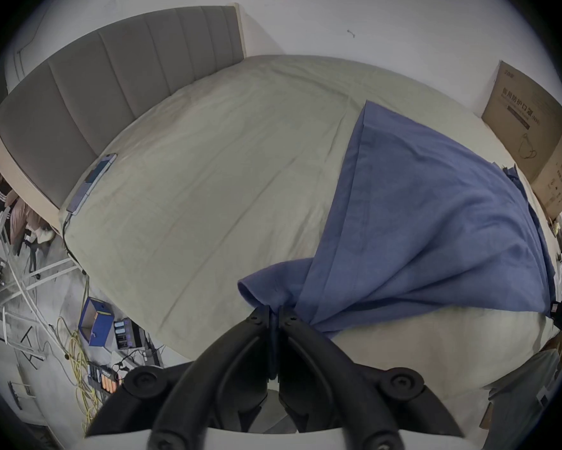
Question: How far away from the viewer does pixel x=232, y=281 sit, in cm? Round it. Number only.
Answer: 13

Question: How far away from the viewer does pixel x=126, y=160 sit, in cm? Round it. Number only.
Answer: 23

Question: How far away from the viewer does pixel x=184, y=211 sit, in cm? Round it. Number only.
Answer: 16

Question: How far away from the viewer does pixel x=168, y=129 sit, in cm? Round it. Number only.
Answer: 27

